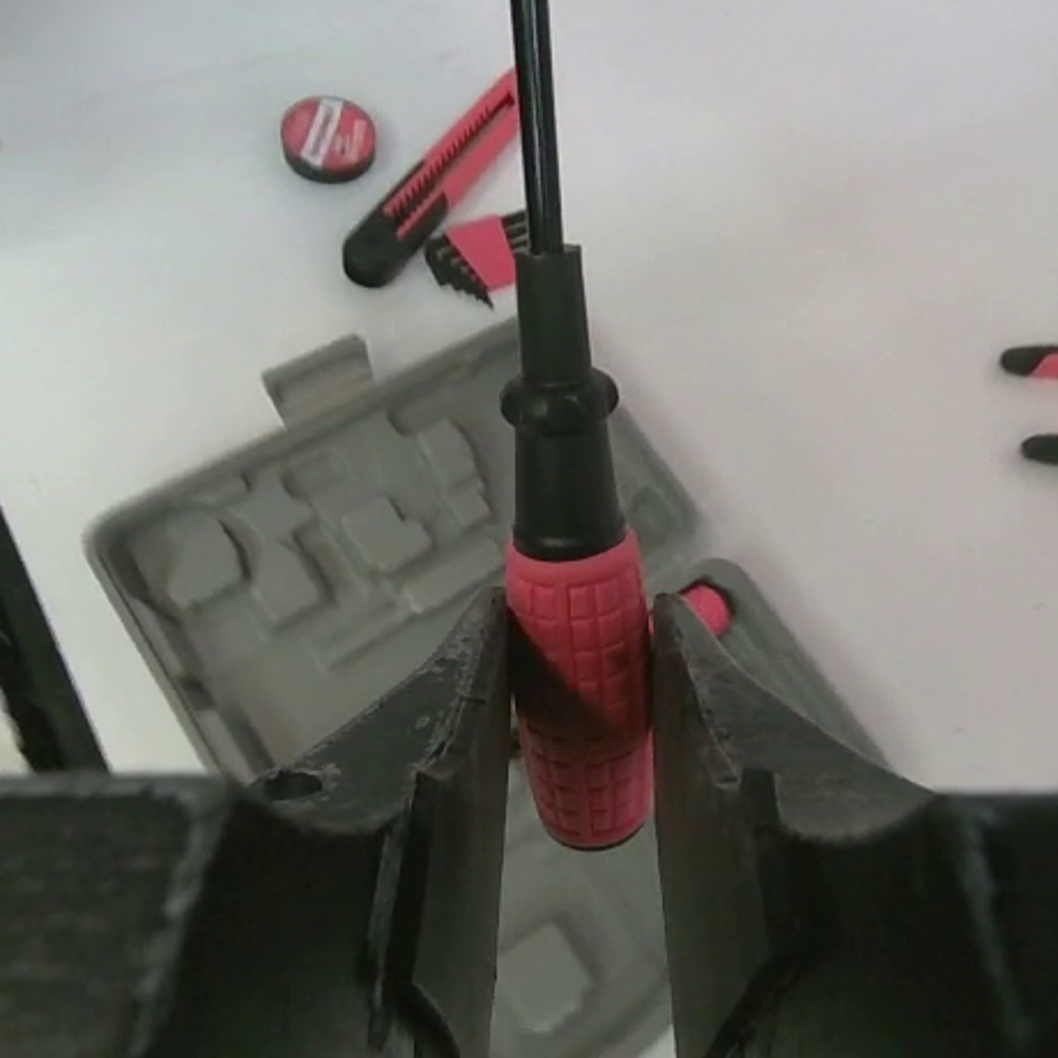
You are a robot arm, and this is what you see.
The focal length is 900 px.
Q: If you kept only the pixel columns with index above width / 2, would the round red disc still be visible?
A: no
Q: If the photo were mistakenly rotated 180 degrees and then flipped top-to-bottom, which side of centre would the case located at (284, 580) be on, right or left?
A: right
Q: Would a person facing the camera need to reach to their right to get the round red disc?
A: yes
